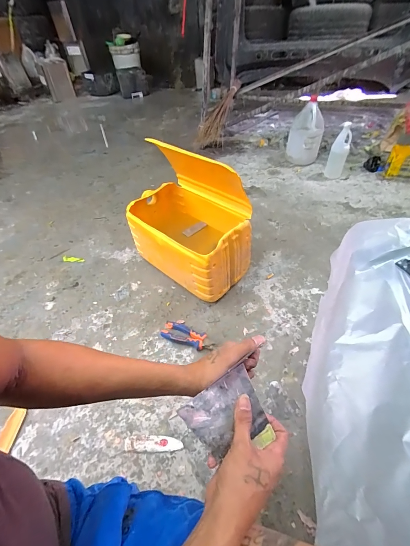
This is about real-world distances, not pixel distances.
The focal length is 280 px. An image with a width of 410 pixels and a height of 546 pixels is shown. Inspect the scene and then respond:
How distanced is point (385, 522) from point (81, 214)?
4.723 feet

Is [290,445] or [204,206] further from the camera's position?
[204,206]

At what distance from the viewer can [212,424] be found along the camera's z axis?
0.34 meters

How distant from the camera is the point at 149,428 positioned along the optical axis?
681mm

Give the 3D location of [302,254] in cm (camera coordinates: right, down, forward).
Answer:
(37.5, -7.0, 105.7)

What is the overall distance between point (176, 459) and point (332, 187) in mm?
1339

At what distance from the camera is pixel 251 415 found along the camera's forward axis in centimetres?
35.1

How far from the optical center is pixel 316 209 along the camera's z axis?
1262 mm

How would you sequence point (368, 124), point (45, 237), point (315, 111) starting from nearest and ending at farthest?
point (45, 237)
point (315, 111)
point (368, 124)

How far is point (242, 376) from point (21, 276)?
1.02m

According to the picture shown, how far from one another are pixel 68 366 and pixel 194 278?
0.53m

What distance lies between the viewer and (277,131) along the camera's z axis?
1.91m

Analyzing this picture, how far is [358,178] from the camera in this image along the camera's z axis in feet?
4.68

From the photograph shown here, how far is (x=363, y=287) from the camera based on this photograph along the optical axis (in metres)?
0.63

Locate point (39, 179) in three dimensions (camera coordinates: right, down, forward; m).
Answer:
(-0.982, -0.555, 1.643)

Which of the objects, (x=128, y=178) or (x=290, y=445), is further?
(x=128, y=178)

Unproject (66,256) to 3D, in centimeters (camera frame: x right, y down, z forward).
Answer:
(-56.3, -6.9, 112.6)

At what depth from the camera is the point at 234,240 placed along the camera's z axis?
82.0cm

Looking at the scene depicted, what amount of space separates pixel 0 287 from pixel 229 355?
3.381 feet

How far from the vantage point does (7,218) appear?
4.432 ft

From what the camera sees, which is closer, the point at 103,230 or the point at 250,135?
the point at 103,230

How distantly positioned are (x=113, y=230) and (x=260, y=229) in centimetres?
65.6

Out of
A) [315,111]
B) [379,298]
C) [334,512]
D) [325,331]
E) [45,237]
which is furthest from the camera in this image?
[315,111]
